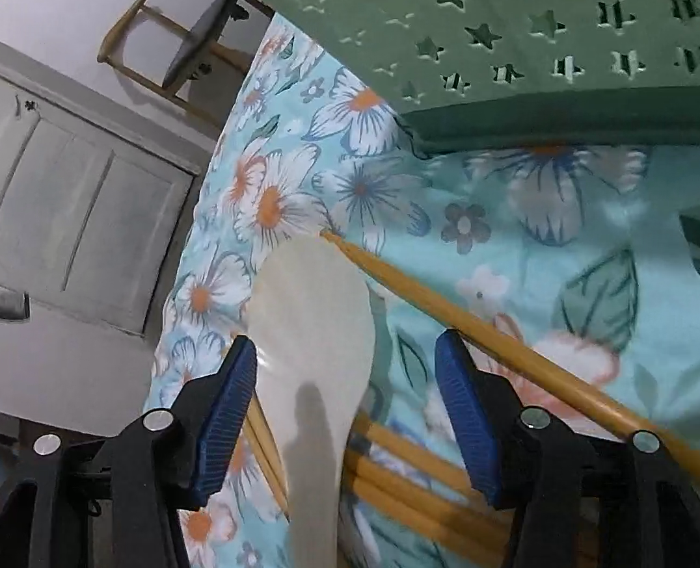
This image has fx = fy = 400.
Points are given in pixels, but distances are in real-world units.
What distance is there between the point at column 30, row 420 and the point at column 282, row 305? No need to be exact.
~176 cm
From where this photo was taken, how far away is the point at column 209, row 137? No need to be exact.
~150 cm
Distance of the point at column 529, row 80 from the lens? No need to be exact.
~10 cm
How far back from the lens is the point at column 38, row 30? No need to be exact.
~90 cm
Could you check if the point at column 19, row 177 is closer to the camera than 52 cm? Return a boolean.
False
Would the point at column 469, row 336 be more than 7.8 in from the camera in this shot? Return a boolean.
False
